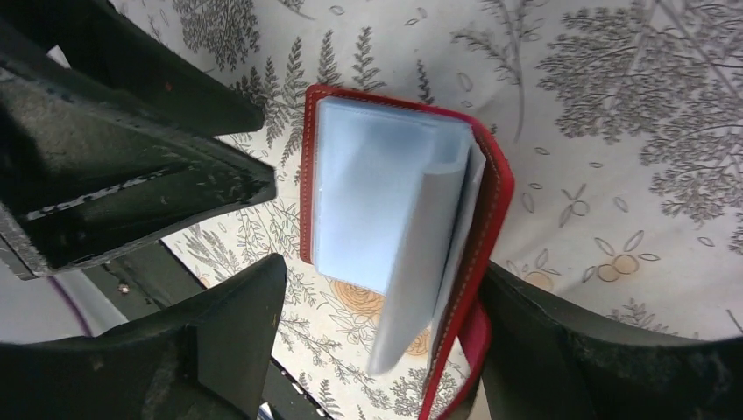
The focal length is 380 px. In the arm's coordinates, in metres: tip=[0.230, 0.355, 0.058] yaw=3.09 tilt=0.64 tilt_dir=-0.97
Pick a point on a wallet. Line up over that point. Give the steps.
Wallet: at (406, 177)
Where the gripper would land: (405, 227)
Offset right in the image ~ 0.001 m
Offset up in the image ~ 0.025 m
Image right, in the arm's axes = (cos(yaw), sin(yaw)) = (cos(3.09), sin(3.09)) = (-0.999, 0.052)
Image up, in the arm's axes = (-sin(yaw), cos(yaw)) = (-0.052, -0.999)
Move = offset right * image right + offset up * image up = 0.001 * (-0.999, 0.052) + 0.025 * (-0.052, -0.999) = (-0.002, -0.025) m
Goal = tip + move = (0.230, 0.355) + (-0.002, -0.025) = (0.228, 0.330) m
Length of the move = sqrt((-0.002)**2 + (-0.025)**2) = 0.025 m
Lined up before moving (within 0.02 m)? 0.025 >= 0.02, so no
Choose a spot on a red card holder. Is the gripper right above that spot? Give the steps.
Red card holder: at (465, 324)
Where the gripper would land: (405, 227)
Offset right in the image ~ 0.039 m
Offset up in the image ~ -0.014 m
Image right, in the arm's axes = (cos(yaw), sin(yaw)) = (cos(3.09), sin(3.09)) = (-0.999, 0.052)
Image up, in the arm's axes = (-sin(yaw), cos(yaw)) = (-0.052, -0.999)
Move = offset right * image right + offset up * image up = 0.039 * (-0.999, 0.052) + (-0.014) * (-0.052, -0.999) = (-0.038, 0.016) m
Goal = tip + move = (0.230, 0.355) + (-0.038, 0.016) = (0.192, 0.371) m
Length of the move = sqrt((-0.038)**2 + 0.016**2) = 0.041 m
Lined up (within 0.02 m)? 0.041 >= 0.02, so no
